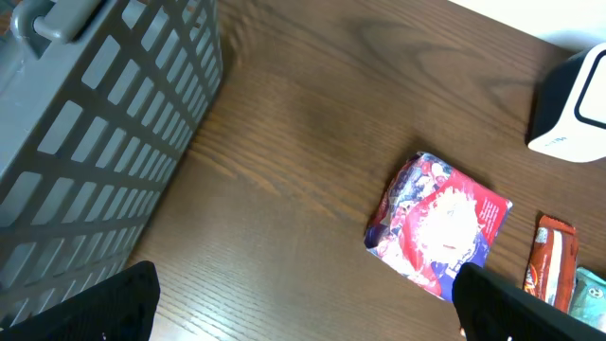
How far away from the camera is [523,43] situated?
444mm

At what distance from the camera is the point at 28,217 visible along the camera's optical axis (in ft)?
0.52

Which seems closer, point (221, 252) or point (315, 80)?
point (221, 252)

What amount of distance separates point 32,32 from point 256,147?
0.26m

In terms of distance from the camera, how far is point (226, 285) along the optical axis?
36.0 centimetres

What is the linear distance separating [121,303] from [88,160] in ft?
0.48

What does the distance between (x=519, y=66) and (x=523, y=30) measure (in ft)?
0.19

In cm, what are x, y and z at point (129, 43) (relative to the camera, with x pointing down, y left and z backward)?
(-7.4, 10.2, -17.7)

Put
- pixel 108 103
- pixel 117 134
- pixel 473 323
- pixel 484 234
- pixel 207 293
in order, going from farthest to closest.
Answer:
pixel 207 293 > pixel 484 234 > pixel 117 134 > pixel 108 103 > pixel 473 323

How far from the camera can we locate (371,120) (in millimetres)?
406

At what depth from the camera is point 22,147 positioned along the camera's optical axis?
133 millimetres

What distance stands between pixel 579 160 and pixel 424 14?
0.948 feet

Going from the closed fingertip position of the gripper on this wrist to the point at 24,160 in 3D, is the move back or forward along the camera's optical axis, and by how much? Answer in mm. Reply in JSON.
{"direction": "forward", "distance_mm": 44}

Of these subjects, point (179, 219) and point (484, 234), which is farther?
point (179, 219)

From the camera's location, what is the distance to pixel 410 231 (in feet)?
1.06

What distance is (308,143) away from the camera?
1.294 feet

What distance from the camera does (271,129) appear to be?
39.3 cm

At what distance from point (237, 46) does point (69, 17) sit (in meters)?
0.29

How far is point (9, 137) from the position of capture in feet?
0.43

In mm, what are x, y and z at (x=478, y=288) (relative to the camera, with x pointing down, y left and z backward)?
(32, -47, -82)

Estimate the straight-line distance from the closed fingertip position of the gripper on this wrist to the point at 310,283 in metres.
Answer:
0.29

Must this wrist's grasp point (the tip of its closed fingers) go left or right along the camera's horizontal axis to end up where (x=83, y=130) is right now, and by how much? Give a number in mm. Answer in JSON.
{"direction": "left", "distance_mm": 122}

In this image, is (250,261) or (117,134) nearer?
(117,134)

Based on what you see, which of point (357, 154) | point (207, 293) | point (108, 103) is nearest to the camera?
point (108, 103)

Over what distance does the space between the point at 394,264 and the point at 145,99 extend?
0.28 m

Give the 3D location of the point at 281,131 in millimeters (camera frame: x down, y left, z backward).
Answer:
(-51, 30, -394)

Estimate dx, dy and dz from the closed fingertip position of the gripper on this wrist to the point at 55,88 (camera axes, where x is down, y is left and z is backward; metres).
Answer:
(-0.071, 0.112, -0.043)
